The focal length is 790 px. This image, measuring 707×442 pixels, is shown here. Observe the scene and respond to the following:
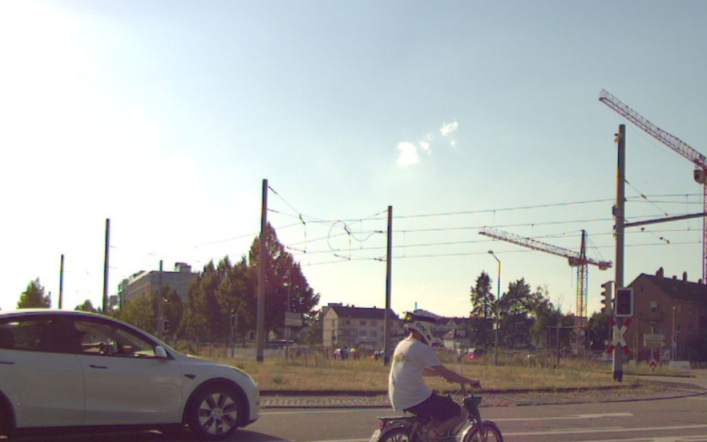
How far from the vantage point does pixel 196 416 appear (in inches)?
406

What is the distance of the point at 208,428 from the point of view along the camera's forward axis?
11.2 m

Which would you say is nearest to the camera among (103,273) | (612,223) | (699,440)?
(699,440)

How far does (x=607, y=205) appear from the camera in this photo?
2706 cm

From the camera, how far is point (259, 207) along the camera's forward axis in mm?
38814

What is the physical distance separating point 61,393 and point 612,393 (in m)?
14.4

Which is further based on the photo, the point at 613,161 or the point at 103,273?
the point at 103,273

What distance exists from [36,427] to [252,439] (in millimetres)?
2577

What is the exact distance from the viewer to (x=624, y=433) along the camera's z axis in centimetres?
1171

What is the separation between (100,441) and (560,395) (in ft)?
38.3

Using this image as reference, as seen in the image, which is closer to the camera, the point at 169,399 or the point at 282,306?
the point at 169,399

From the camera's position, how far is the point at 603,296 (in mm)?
26797

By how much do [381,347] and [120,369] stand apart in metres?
4.04

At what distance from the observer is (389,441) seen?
23.9 feet

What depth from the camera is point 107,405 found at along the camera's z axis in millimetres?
9623

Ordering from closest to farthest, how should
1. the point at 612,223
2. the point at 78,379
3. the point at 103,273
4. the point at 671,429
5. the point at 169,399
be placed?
the point at 78,379, the point at 169,399, the point at 671,429, the point at 612,223, the point at 103,273

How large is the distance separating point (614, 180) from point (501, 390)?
11.1m

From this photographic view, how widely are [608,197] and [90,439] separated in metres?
21.3

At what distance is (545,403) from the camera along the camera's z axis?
16.6m

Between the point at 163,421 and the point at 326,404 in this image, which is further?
the point at 326,404

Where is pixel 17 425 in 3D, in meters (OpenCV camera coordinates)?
(-3.81, 2.24, 9.08)

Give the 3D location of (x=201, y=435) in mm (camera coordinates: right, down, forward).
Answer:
(-2059, 2796, 10639)

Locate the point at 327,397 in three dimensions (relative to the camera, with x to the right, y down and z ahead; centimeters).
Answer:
(-53, 345, 1587)
